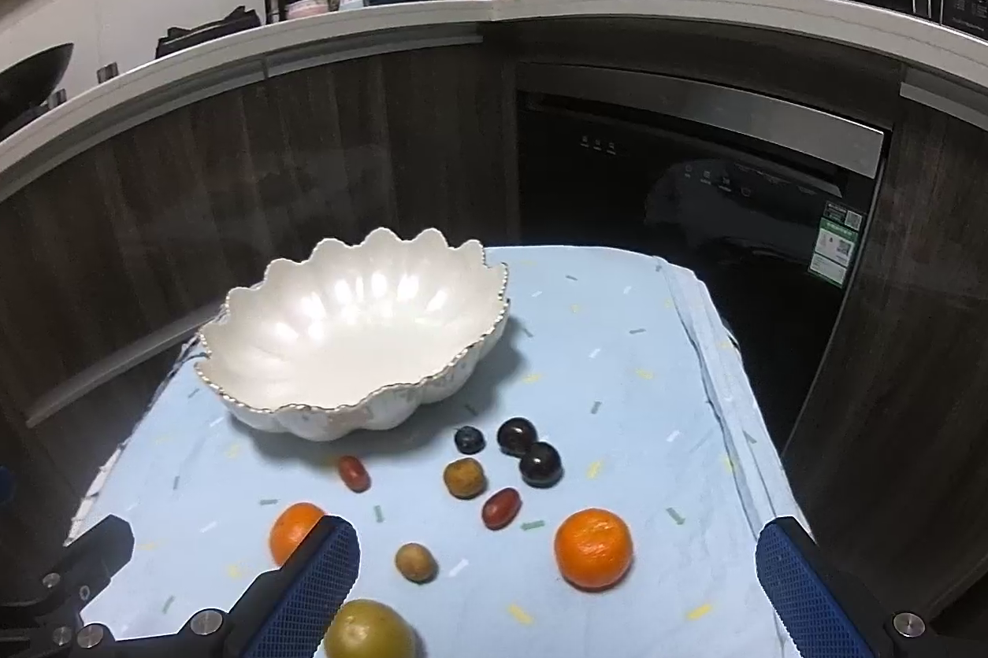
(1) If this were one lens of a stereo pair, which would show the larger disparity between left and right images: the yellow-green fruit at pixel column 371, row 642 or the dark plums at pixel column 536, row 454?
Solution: The yellow-green fruit
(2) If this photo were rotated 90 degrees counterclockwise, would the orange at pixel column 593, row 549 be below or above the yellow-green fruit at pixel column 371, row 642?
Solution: Above
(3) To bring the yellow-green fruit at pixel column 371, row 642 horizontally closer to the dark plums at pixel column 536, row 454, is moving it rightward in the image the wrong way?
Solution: No
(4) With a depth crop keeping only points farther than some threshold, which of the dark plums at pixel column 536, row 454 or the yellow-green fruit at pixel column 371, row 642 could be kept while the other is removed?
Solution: The dark plums
